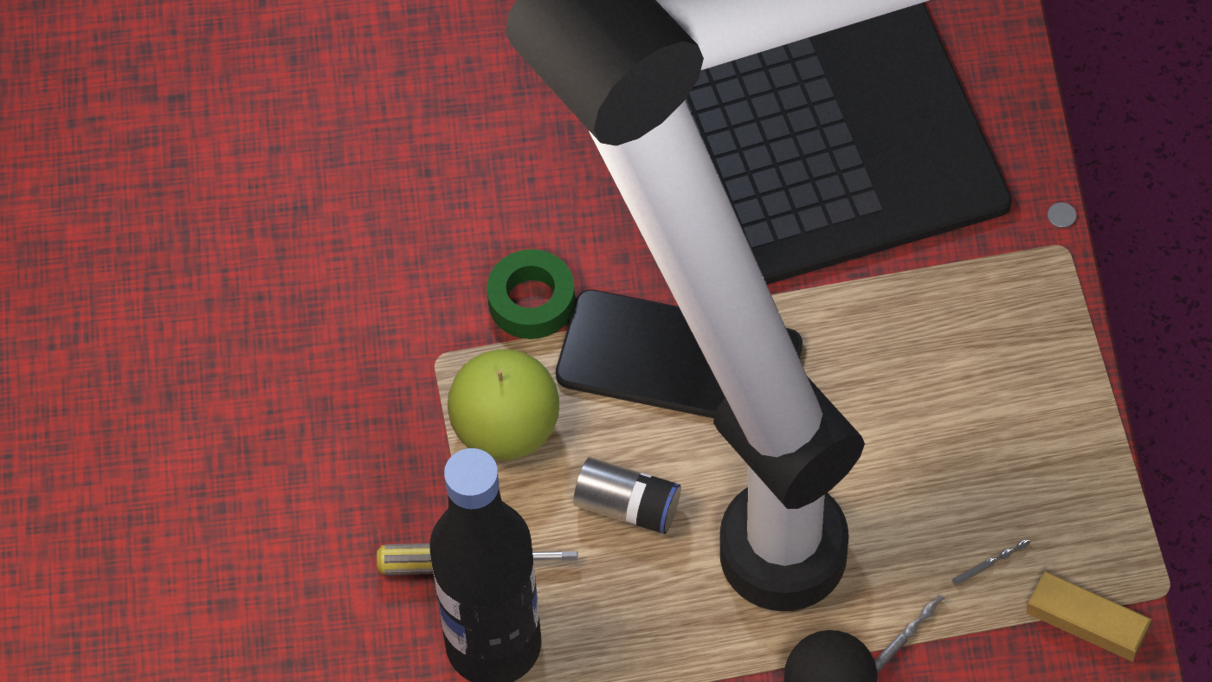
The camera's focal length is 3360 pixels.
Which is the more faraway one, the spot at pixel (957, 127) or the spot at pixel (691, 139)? The spot at pixel (957, 127) is further away.
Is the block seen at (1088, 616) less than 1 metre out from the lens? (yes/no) no
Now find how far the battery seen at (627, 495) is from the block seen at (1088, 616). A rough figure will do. About 0.3 metres, straight-line.
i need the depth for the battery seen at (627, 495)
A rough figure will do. 2.1 metres or so.
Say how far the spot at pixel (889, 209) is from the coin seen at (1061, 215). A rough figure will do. Just about 0.1 metres.
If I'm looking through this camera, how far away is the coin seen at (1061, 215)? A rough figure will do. I'd estimate 2.2 metres.
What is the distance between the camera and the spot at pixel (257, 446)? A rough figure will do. I'd say 2.2 metres.
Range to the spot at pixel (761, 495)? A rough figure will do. That's 2.0 metres.
